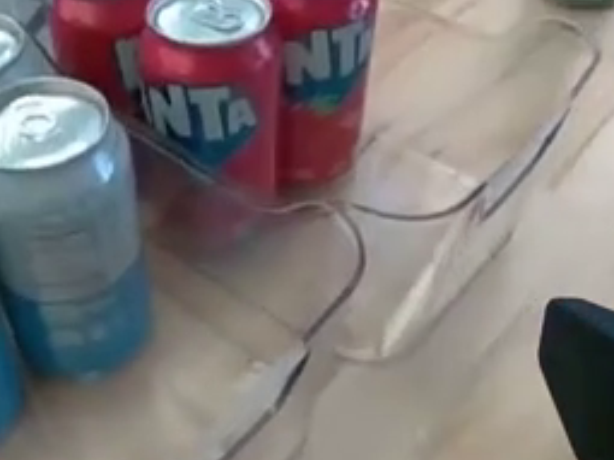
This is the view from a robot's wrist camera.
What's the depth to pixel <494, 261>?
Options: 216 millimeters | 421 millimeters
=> 421 millimeters
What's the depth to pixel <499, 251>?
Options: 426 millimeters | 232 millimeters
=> 426 millimeters
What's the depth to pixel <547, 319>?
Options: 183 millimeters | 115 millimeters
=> 115 millimeters
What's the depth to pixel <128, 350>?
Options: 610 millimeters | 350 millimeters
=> 350 millimeters
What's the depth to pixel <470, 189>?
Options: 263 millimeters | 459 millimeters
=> 459 millimeters
